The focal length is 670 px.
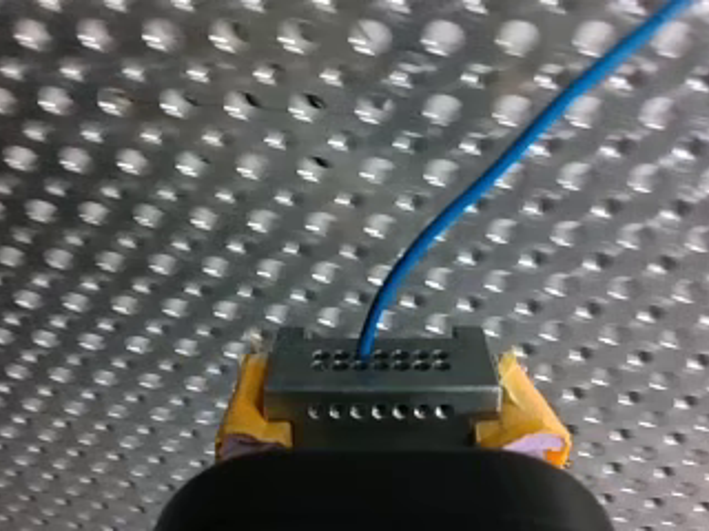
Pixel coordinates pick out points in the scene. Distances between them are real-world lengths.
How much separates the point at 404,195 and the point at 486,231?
2.9 centimetres

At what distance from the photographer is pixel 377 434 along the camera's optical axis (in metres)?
0.12

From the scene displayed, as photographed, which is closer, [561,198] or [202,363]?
[561,198]

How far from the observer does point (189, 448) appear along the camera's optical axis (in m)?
0.30

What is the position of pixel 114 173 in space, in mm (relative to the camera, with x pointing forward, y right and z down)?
(225, -80, -31)

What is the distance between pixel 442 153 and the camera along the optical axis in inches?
7.98

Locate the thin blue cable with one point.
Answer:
(473,189)

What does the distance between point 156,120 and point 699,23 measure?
15.6 cm

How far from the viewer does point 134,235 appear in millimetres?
239

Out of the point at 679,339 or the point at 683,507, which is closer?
the point at 679,339

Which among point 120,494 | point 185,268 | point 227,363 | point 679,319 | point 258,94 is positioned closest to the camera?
point 258,94

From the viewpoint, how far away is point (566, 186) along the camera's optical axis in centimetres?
20.2

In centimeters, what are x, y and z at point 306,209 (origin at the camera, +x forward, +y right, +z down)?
(22.1, -1.6, -1.9)

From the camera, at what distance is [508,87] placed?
18.8cm

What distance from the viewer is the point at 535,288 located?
22.5 centimetres

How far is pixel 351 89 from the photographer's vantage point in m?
0.20

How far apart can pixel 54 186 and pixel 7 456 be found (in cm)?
16.8

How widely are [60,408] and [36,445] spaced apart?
3.6 cm
